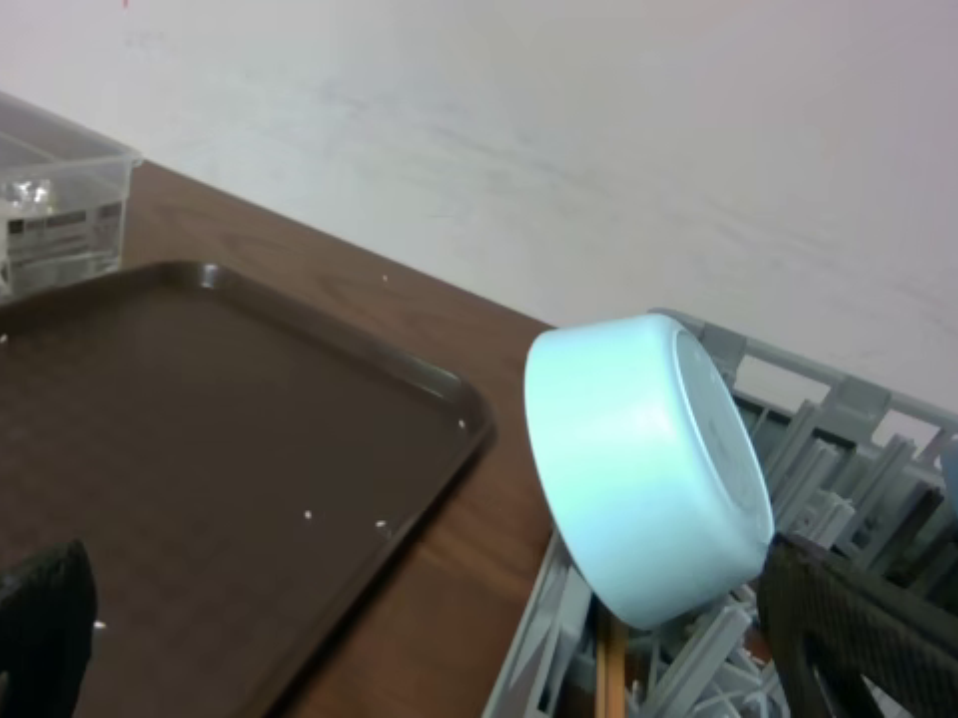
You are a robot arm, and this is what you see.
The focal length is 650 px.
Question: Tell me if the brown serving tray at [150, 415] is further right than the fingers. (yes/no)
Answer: no

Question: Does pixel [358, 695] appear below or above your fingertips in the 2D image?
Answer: In the 2D image, pixel [358, 695] is below the fingertips.

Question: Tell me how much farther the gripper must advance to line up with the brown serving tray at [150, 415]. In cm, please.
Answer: That'd be 25.4 cm.

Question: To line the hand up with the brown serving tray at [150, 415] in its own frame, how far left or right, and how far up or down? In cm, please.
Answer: Go 16.5 cm left and 11.7 cm down.

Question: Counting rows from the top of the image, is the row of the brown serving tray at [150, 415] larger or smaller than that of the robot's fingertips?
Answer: The row number is smaller for the brown serving tray at [150, 415].

